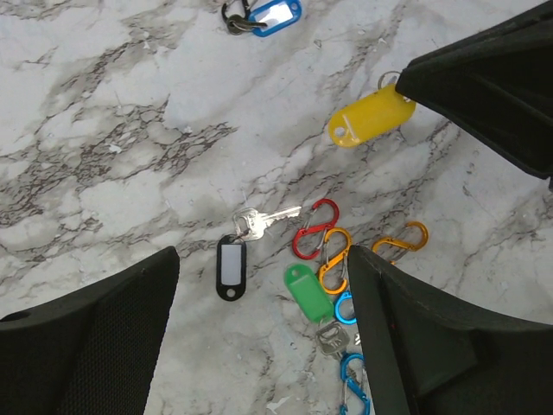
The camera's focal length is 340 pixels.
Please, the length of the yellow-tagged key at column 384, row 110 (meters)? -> 0.043m
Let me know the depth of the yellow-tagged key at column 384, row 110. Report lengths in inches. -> 7.0in
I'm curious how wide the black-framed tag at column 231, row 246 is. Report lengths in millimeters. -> 21mm
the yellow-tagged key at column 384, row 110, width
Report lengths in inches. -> 0.8in
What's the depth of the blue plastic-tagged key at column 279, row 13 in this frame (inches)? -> 11.0in
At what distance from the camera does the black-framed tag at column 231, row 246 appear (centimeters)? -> 25.1cm
